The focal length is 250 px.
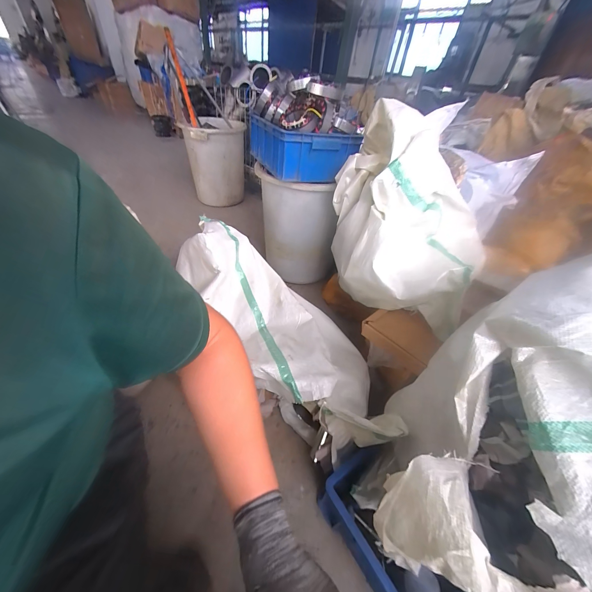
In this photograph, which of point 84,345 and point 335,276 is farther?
point 335,276

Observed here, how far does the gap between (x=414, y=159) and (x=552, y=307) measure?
1.426 ft

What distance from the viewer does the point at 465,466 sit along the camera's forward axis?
0.325m

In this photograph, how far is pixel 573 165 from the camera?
104.6 cm

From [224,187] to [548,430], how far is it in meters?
1.698

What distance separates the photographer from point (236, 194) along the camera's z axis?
1.633 metres

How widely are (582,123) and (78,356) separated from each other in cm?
186.2

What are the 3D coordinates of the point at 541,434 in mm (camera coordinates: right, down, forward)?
(252, 142, 261)

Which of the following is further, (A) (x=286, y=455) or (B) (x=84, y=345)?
(A) (x=286, y=455)

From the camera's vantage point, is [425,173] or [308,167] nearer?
[425,173]

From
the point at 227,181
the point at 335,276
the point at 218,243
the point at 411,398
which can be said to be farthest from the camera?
the point at 227,181

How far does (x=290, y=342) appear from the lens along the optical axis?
702 mm

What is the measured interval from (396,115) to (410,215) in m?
0.260

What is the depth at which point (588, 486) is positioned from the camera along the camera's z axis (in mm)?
229

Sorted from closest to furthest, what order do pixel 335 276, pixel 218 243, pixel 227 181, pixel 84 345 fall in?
1. pixel 84 345
2. pixel 218 243
3. pixel 335 276
4. pixel 227 181

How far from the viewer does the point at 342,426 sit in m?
0.548

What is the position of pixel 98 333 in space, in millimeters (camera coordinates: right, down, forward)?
(-138, 26, 177)

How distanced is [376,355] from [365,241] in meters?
0.300

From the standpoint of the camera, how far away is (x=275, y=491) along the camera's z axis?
0.295m

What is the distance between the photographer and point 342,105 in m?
0.866

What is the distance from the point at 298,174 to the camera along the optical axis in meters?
0.855

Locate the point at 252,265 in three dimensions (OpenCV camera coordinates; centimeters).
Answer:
(-15.3, -10.7, 88.3)

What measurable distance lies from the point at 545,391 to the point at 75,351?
0.428 m
